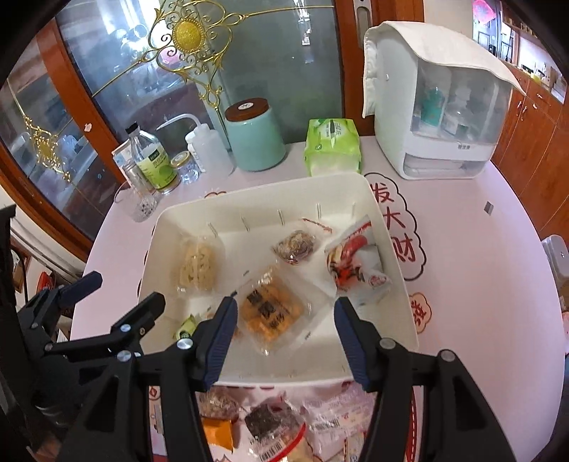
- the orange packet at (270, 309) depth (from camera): 24.4 centimetres.
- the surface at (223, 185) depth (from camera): 44.5 centimetres.
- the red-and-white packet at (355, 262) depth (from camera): 23.1 centimetres.
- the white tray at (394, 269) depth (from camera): 20.6 centimetres.
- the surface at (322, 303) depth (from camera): 26.7 centimetres.
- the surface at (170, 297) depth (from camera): 29.0 centimetres.
